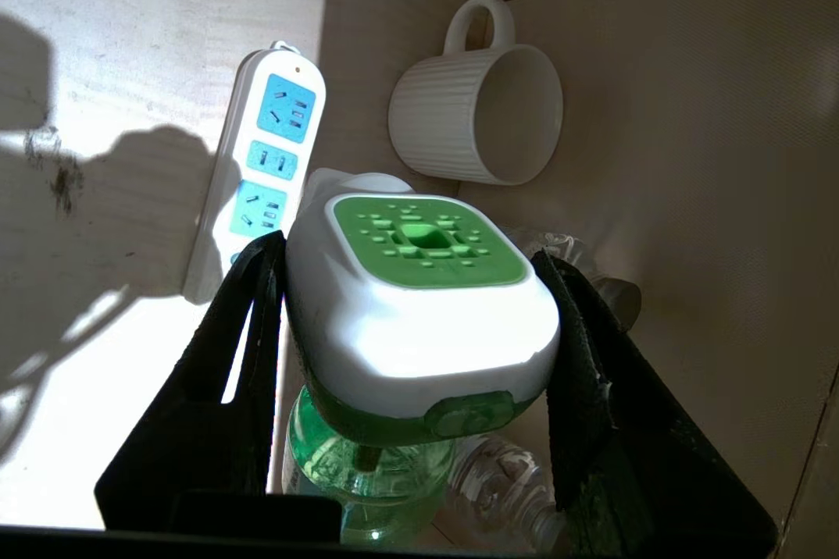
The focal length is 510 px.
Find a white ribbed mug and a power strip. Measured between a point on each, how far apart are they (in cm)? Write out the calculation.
White ribbed mug: pixel (451, 128), depth ~ 34.2 cm
Power strip: pixel (278, 95), depth ~ 31.5 cm
Offset in the image plane ~ 11.4 cm
Depth offset = 34.2 - 31.5 = 2.7 cm
Straight-line distance = sqrt(offset in the image plane**2 + depth offset**2) = sqrt(11.4**2 + 2.7**2) = 11.7 cm
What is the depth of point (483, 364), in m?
0.087
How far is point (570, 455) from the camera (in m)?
0.092
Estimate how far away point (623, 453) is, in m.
0.074
